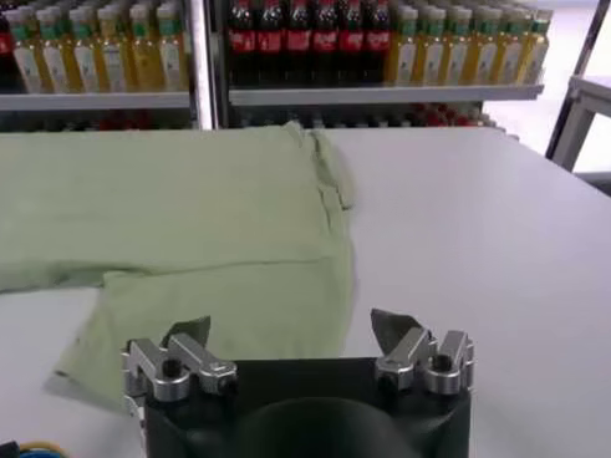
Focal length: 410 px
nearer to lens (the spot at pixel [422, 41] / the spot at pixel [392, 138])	The spot at pixel [392, 138]
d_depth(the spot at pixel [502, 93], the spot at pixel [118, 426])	97 cm
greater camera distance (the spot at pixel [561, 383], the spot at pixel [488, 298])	The spot at pixel [488, 298]
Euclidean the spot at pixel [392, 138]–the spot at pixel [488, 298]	34 cm
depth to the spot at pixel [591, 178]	220 cm
